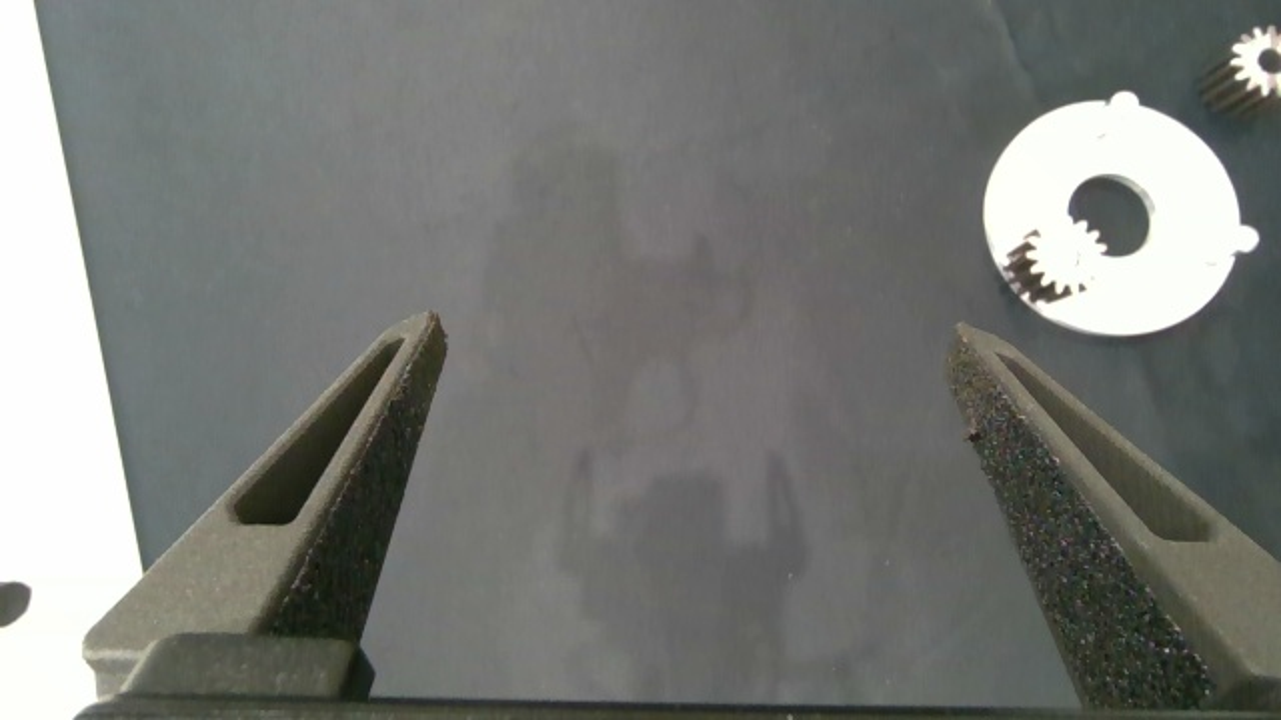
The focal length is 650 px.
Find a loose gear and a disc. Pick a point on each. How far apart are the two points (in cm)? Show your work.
Loose gear: pixel (1249, 73), depth ≈ 36.6 cm
Disc: pixel (1181, 221), depth ≈ 37.2 cm
Offset across the image ≈ 8.8 cm
Depth offset = 37.2 - 36.6 = 0.6 cm
Distance = sqrt(offset across the image^2 + depth offset^2) = sqrt(8.8^2 + 0.6^2) = 8.8 cm
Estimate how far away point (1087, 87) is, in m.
0.39
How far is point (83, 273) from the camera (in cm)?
39.4
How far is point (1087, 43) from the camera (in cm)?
39.3
